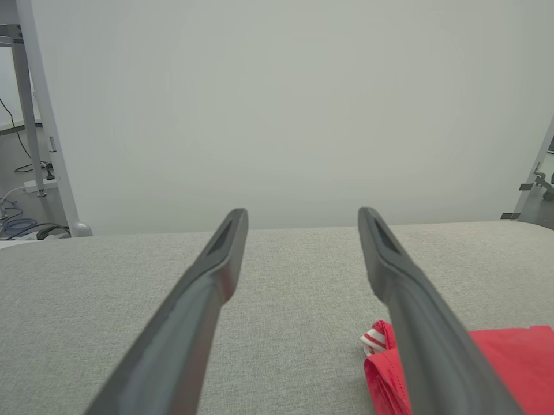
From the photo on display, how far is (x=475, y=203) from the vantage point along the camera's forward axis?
0.76 metres

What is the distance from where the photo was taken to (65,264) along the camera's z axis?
0.39m

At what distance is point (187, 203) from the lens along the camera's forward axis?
2.345ft

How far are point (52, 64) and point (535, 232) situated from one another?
3.417ft

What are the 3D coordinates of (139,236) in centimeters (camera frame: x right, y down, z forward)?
(-22.4, 4.7, 47.2)

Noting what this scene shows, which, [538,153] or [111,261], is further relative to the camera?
[538,153]

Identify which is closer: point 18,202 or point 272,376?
point 272,376

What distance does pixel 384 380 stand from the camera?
0.677 feet

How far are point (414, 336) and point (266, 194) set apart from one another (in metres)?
0.66

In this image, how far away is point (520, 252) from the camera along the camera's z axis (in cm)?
45.7

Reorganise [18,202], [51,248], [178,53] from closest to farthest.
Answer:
[51,248], [178,53], [18,202]

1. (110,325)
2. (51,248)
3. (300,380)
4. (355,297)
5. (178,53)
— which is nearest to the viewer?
(300,380)

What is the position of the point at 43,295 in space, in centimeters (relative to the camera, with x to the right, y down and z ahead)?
(-27.1, 10.2, 33.3)

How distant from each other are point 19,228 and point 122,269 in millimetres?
1137

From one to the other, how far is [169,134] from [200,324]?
0.64 metres

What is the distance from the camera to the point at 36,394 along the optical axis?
23.1 cm

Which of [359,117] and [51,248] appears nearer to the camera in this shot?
[51,248]

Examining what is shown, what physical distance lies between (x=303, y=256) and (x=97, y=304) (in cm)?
25.8

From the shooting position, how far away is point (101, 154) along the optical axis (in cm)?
64.9

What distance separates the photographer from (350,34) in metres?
0.56

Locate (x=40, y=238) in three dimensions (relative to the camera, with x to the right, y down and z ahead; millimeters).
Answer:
(-860, 114, 1042)

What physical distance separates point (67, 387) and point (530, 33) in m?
0.97

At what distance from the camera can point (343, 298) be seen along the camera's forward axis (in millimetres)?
334
